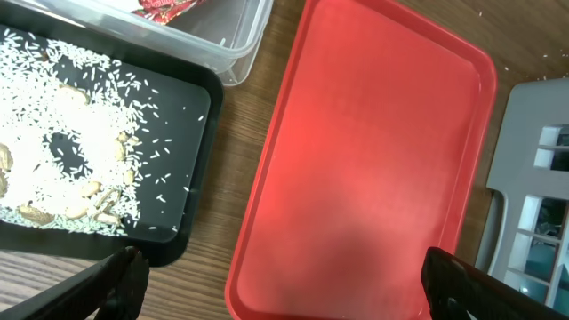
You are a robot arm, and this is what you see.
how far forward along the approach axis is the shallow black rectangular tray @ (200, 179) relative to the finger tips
About 0.178 m along the axis.
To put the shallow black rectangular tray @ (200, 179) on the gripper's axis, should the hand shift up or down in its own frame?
You'd move down.
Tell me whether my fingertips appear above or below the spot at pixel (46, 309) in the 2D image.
In the 2D image, the fingertips are above the spot at pixel (46, 309).
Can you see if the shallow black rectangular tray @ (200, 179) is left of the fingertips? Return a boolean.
true
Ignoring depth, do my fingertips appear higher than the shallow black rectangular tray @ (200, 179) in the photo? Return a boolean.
False.
